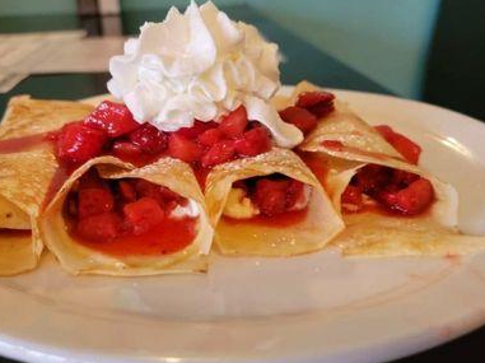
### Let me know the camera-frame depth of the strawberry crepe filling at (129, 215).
13.8 inches

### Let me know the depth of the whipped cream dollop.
14.9 inches

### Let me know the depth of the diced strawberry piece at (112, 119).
15.0 inches

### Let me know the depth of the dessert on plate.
14.1 inches

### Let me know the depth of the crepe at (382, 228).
13.5 inches

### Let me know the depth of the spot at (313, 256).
13.1 inches

